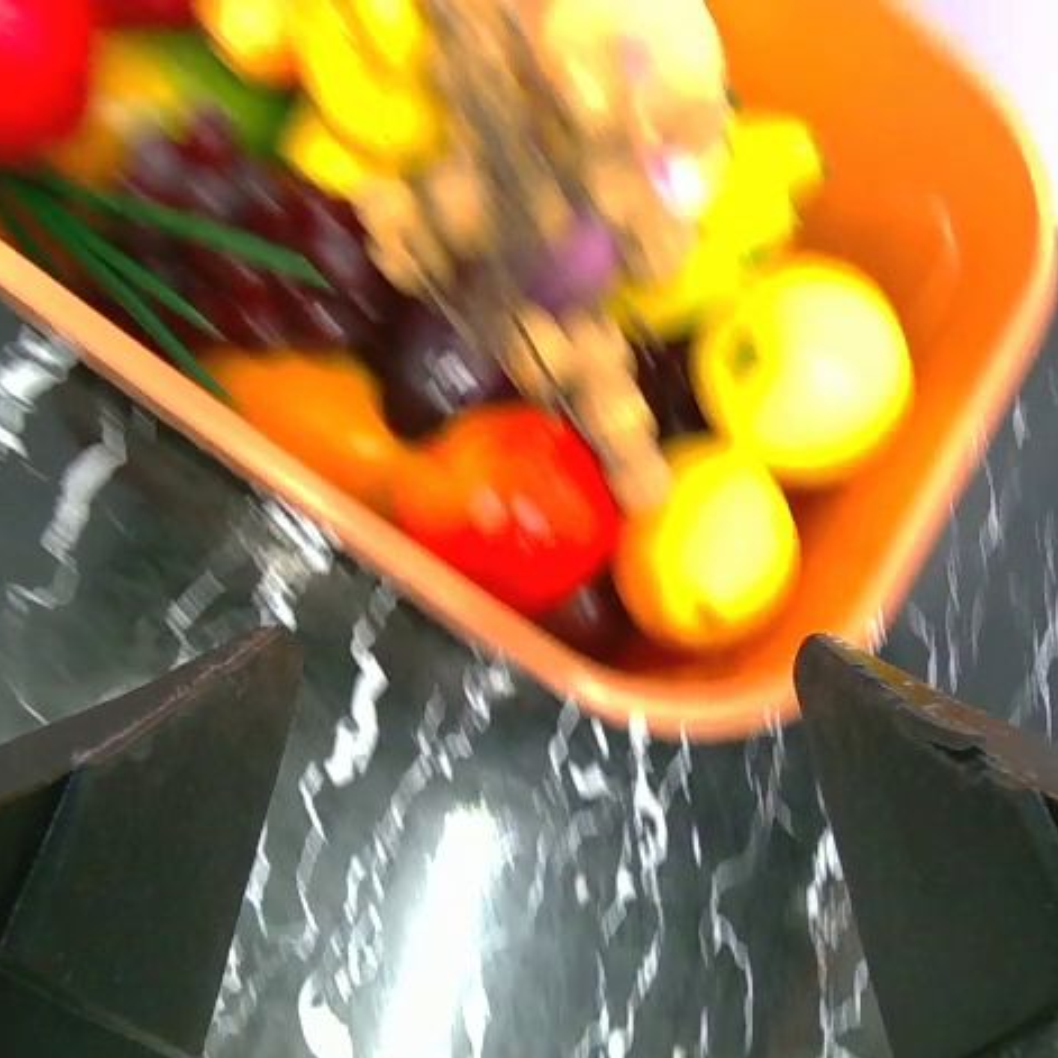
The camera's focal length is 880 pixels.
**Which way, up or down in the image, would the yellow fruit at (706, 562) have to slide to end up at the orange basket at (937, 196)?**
up

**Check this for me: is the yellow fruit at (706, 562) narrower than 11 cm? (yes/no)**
yes

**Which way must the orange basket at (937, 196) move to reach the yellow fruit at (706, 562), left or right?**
left

